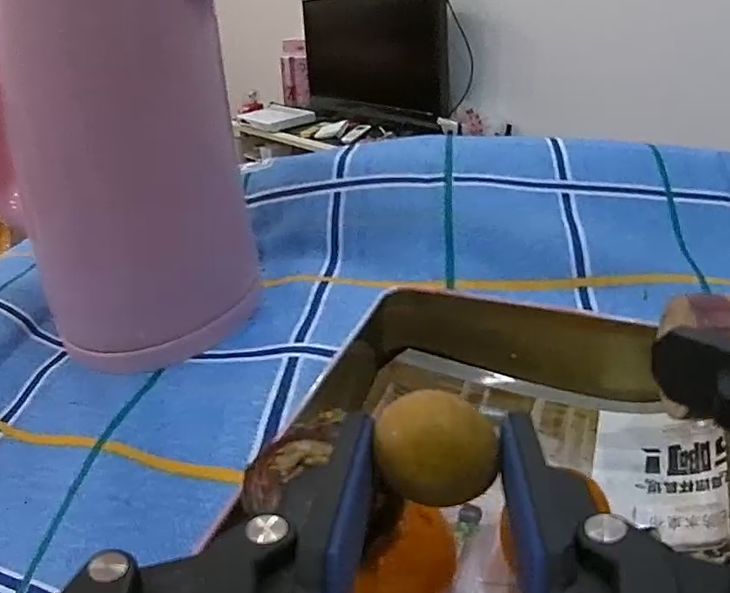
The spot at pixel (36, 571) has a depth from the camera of 154 millimeters.
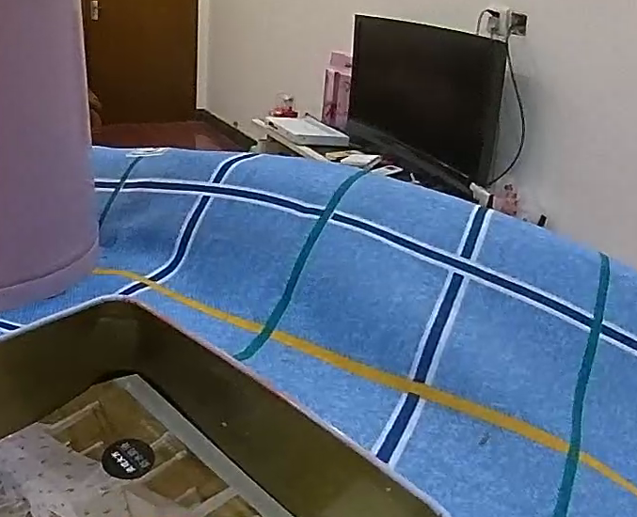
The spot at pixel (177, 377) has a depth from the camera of 199 millimeters.
